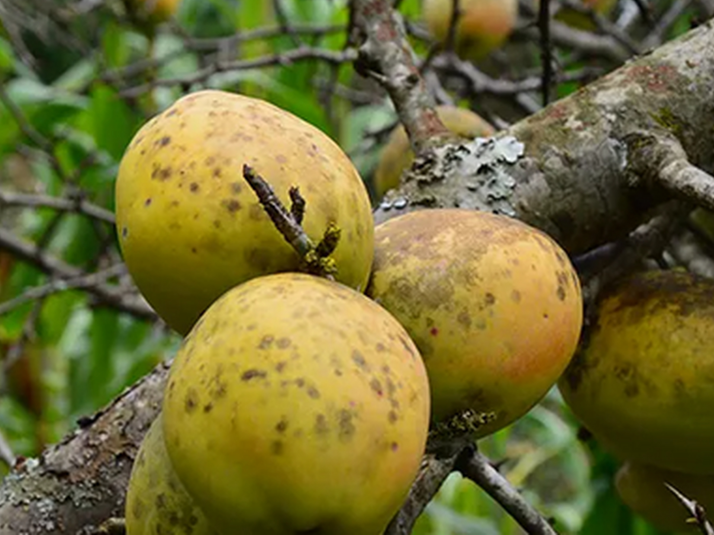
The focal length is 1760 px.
Determine the physical width of the ripe fruit on branch near (221, 210). Give it in metres. Just the number. -> 0.063
Could you estimate how far the ripe fruit on branch near (221, 210) is from the camera? Give it in metres. Just the number. -> 0.435
